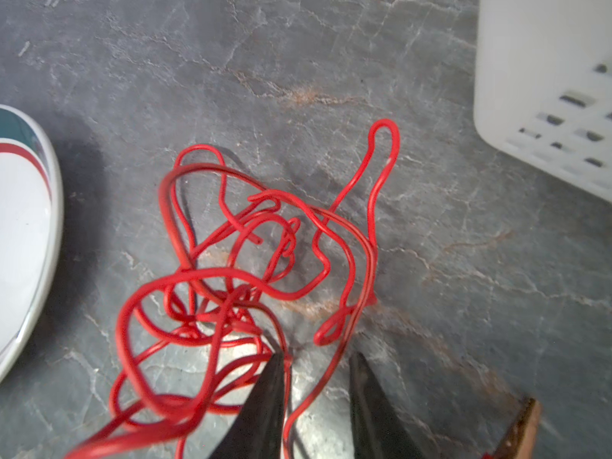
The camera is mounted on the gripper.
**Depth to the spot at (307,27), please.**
15.8 cm

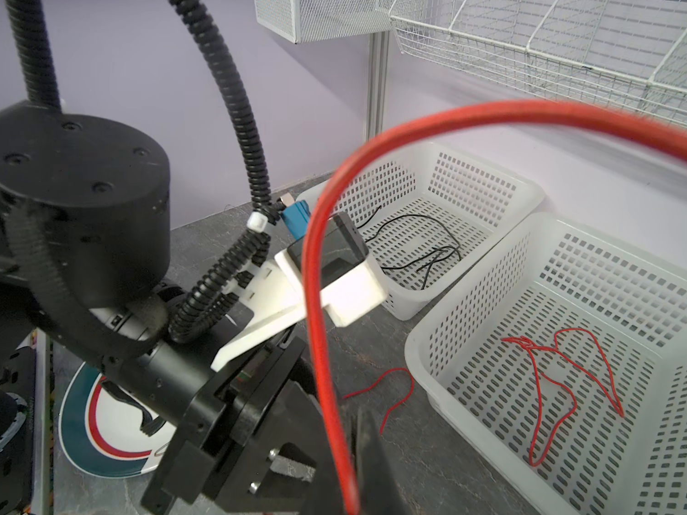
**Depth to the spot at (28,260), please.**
11.3 cm

